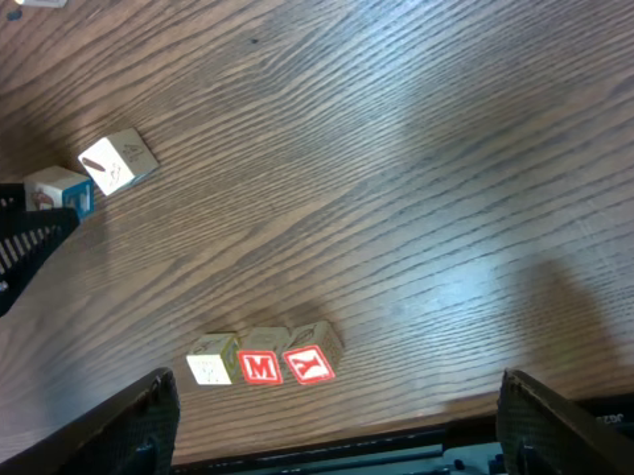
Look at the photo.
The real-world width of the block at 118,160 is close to 4.0 centimeters.
